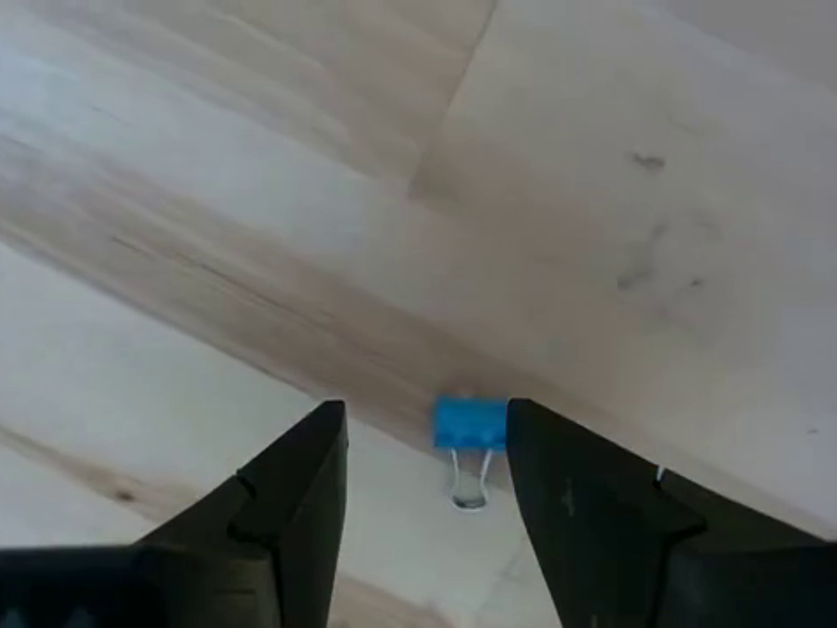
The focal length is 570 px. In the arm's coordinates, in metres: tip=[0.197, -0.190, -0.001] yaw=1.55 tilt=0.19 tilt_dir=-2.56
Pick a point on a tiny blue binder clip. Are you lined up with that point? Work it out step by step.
Tiny blue binder clip: pixel (468, 428)
Where the gripper would land: (423, 400)
Error right in the image ≈ 0.009 m
Error up in the image ≈ -0.005 m
Image right, in the arm's axes = (cos(yaw), sin(yaw)) = (cos(1.55), sin(1.55)) = (0.021, 1.000)
Image up, in the arm's axes = (-sin(yaw), cos(yaw)) = (-1.000, 0.021)
Move = error right × image right + error up × image up = 0.009 × (0.021, 1.000) + (-0.005) × (-1.000, 0.021) = (0.005, 0.009) m
New position = tip + move = (0.197, -0.190) + (0.005, 0.009) = (0.202, -0.181) m
Distance to move = √(0.005² + 0.009²) = 0.010 m
Lined up (within 0.02 m)? 0.010 < 0.02, so yes
